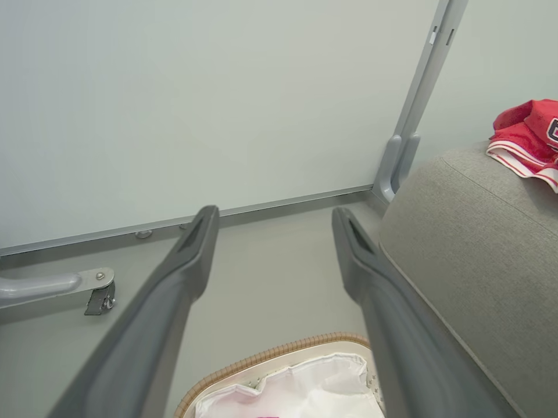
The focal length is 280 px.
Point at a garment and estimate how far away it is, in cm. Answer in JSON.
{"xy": [557, 143], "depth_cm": 39.2}
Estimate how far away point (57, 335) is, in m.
0.509
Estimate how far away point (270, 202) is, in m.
0.754
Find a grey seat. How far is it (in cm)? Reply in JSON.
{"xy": [521, 265], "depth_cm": 35.5}
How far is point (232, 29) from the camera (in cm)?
47.7
